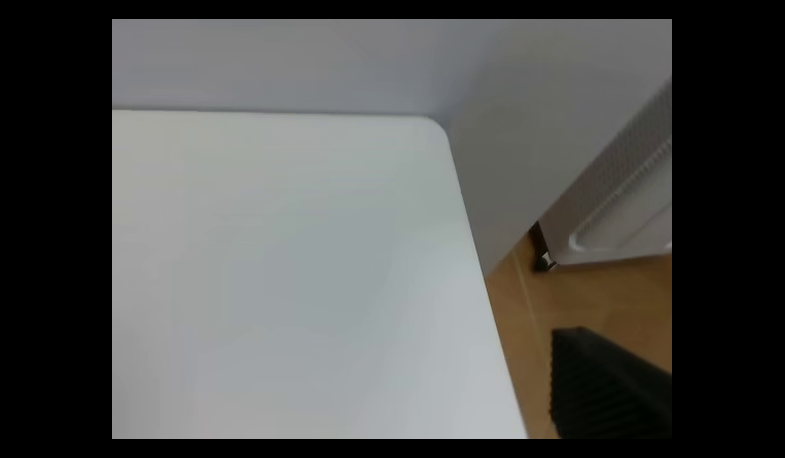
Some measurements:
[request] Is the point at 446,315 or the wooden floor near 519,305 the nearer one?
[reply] the point at 446,315
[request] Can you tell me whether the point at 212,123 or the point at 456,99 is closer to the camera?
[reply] the point at 212,123
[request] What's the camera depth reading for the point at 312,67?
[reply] roughly 449 mm
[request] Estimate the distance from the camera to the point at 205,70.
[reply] roughly 435 mm
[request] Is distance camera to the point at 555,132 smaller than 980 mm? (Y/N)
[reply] Y
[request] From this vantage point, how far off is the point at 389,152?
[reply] roughly 479 mm
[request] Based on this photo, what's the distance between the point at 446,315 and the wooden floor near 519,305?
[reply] roughly 948 mm
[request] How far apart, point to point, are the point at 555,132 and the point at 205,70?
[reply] roughly 396 mm
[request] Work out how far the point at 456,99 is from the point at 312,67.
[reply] roughly 154 mm
